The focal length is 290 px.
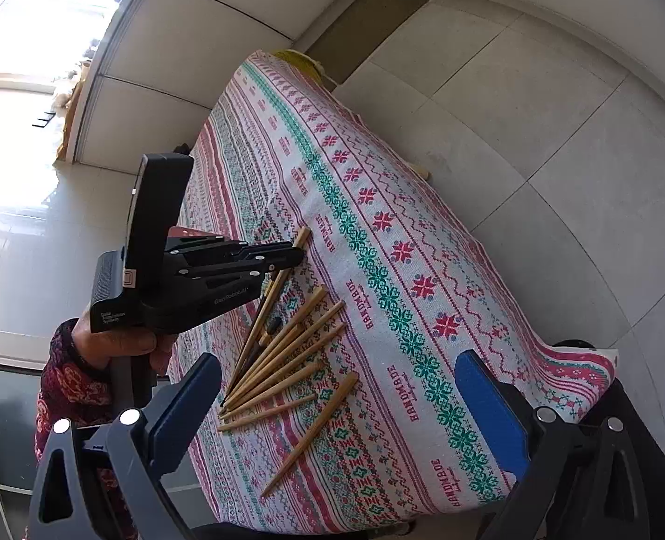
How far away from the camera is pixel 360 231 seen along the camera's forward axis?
210 mm

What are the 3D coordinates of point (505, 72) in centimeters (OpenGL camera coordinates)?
(34.6, 40.2, -39.8)

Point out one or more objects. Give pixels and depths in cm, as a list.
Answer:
- tiled floor [553,130]: 34.2 cm
- patterned tablecloth [390,246]: 19.0 cm

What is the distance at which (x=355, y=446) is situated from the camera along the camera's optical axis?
18.9 centimetres

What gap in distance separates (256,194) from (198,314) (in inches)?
8.66

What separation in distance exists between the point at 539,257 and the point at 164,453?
0.485 meters

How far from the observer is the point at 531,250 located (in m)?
0.374

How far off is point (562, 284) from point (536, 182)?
0.562 feet

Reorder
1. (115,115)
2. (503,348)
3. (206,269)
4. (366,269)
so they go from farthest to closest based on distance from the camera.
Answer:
(115,115) > (366,269) > (206,269) > (503,348)

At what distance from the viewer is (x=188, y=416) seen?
0.252ft

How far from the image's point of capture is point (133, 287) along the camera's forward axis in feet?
0.450

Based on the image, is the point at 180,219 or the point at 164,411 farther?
the point at 180,219

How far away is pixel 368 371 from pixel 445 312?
7.0 centimetres

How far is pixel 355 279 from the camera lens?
0.691 feet

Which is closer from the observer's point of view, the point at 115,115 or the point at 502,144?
the point at 502,144

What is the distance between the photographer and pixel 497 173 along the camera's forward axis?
0.420m

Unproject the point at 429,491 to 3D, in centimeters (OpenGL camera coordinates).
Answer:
(6.2, -14.4, -13.8)

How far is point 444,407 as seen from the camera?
0.481 ft
